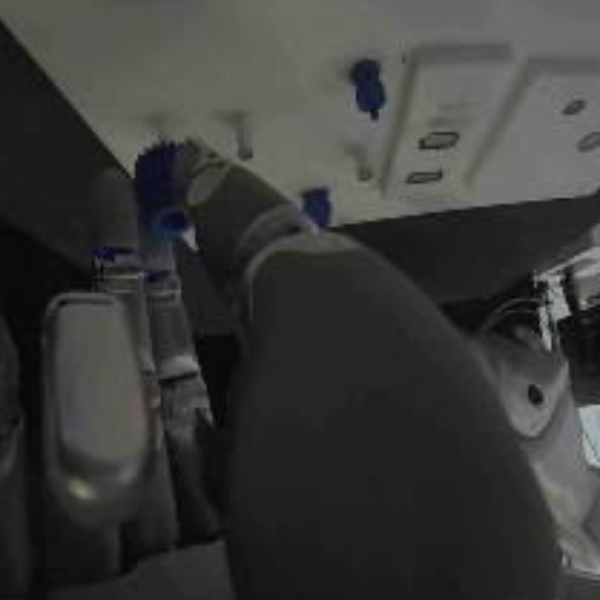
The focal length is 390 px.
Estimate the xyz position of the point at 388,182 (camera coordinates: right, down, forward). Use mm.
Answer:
(61, -63, 254)

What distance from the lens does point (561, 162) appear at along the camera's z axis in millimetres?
251

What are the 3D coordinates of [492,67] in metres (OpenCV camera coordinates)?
(0.096, -0.090, 0.165)

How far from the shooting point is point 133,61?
14.1 centimetres

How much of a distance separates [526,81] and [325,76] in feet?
0.35

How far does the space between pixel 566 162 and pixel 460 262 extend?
0.732 feet

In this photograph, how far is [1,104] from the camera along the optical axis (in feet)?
0.46

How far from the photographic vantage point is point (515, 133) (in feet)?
0.70

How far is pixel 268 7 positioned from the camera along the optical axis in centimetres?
13.2

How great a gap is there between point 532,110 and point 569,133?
0.156 ft

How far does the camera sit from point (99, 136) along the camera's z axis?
0.18 metres

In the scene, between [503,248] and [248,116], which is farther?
[503,248]

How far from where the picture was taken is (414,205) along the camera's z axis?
12.11 inches

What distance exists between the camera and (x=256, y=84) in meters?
0.17

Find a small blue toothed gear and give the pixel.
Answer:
(162, 179)

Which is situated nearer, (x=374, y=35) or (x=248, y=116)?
(x=374, y=35)

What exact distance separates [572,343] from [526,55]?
1.66 m

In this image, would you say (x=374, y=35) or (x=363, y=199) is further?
(x=363, y=199)
